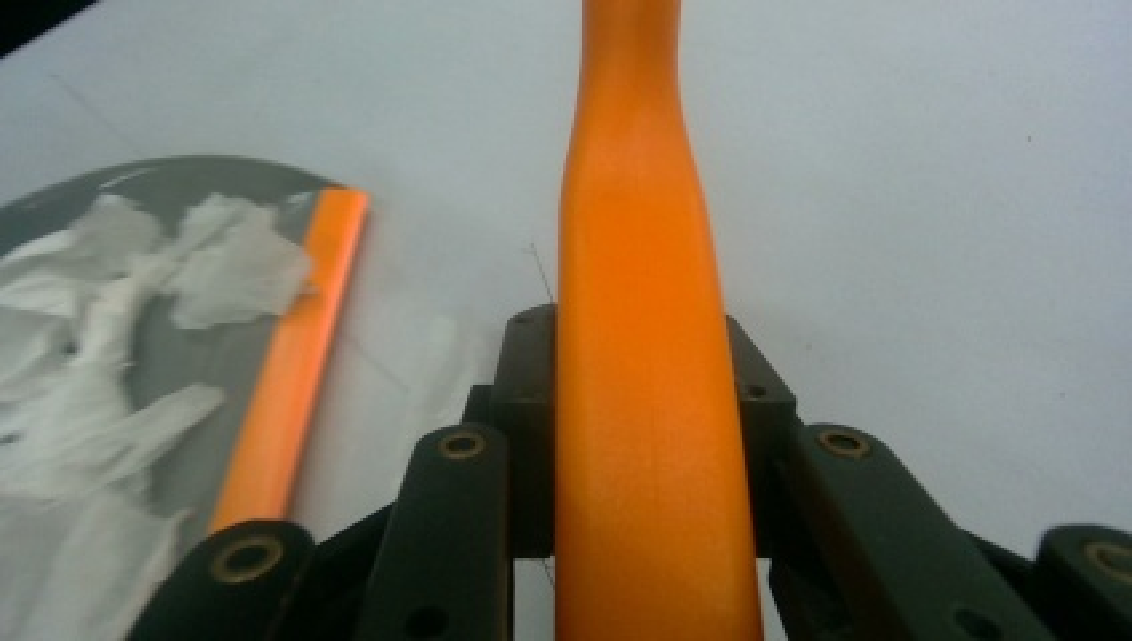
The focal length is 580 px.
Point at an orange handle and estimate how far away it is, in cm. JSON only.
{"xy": [655, 543], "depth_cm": 6.6}
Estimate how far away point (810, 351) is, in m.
0.175
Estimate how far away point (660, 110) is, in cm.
9.7
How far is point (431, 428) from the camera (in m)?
0.182
